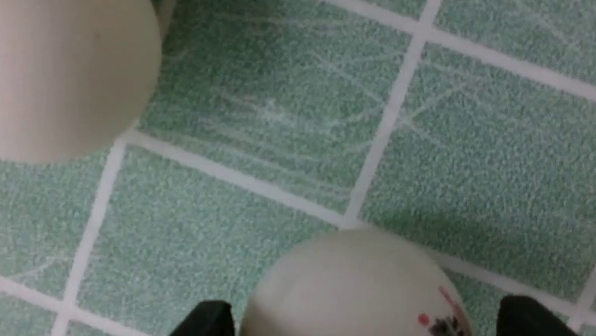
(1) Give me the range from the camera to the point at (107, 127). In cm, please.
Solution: about 11.8 cm
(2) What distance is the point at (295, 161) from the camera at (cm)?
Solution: about 13.9 cm
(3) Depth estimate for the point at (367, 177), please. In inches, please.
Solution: about 5.4 in
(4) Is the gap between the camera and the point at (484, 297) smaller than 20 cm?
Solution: yes
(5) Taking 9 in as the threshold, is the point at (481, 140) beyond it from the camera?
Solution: no
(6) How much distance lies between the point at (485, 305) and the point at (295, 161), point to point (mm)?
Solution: about 47 mm
